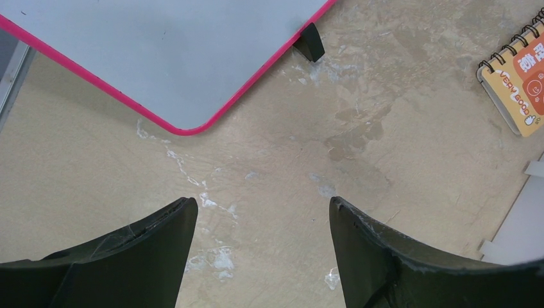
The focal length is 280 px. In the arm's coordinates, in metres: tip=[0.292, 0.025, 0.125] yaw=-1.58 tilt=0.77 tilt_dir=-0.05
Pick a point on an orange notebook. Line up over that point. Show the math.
Orange notebook: at (510, 74)
Going straight down, the gripper lands at: (261, 176)
Offset right in the picture ≈ 0.227 m
Offset up in the picture ≈ 0.096 m
Picture right, in the arm's axes = (cos(yaw), sin(yaw)) = (cos(-1.58), sin(-1.58)) = (-0.009, -1.000)
Picture up, in the arm's axes = (-sin(yaw), cos(yaw)) = (1.000, -0.009)
Move = offset right × picture right + offset up × picture up = 0.227 × (-0.009, -1.000) + 0.096 × (1.000, -0.009) = (0.094, -0.228) m
Goal = tip + move = (0.292, 0.025) + (0.094, -0.228) = (0.386, -0.203) m
Distance to move = √(0.094² + (-0.228)²) = 0.247 m
Lined up before the move (within 0.02 m)? 0.247 ≥ 0.02, so no
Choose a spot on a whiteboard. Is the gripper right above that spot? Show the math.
Whiteboard: at (174, 54)
Going straight down, the gripper lands at: (261, 176)
Offset right in the picture ≈ -0.058 m
Offset up in the picture ≈ 0.089 m
Picture right, in the arm's axes = (cos(yaw), sin(yaw)) = (cos(-1.58), sin(-1.58)) = (-0.009, -1.000)
Picture up, in the arm's axes = (-sin(yaw), cos(yaw)) = (1.000, -0.009)
Move = offset right × picture right + offset up × picture up = -0.058 × (-0.009, -1.000) + 0.089 × (1.000, -0.009) = (0.090, 0.057) m
Goal = tip + move = (0.292, 0.025) + (0.090, 0.057) = (0.382, 0.082) m
Distance to move = √(0.090² + 0.057²) = 0.107 m
Lined up (within 0.02 m)? 0.107 ≥ 0.02, so no
